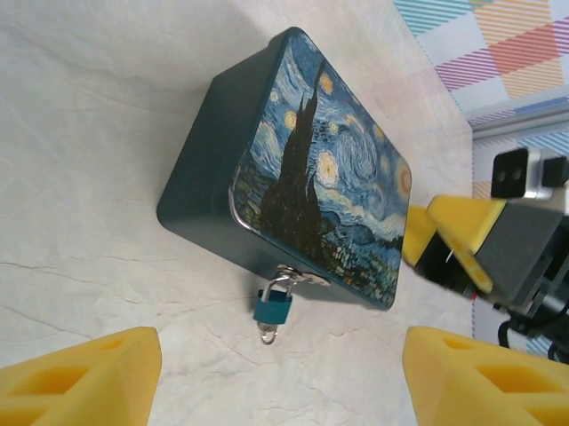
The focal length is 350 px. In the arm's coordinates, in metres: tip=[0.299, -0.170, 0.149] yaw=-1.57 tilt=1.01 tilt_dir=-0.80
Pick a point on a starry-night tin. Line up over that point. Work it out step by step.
Starry-night tin: at (287, 177)
Going straight down, the gripper lands at: (88, 313)
Offset right in the picture ≈ 0.065 m
Offset up in the picture ≈ 0.070 m
Picture right, in the arm's axes = (cos(yaw), sin(yaw)) = (cos(-1.57), sin(-1.57)) = (0.001, -1.000)
Picture up, in the arm's axes = (-sin(yaw), cos(yaw)) = (1.000, 0.001)
Move = offset right * picture right + offset up * picture up = 0.065 * (0.001, -1.000) + 0.070 * (1.000, 0.001) = (0.070, -0.065) m
Target = tip + move = (0.299, -0.170) + (0.070, -0.065) = (0.369, -0.235) m
Distance to move = sqrt(0.070^2 + (-0.065)^2) = 0.096 m
Lined up before the move (within 0.02 m)? 0.096 >= 0.02, so no
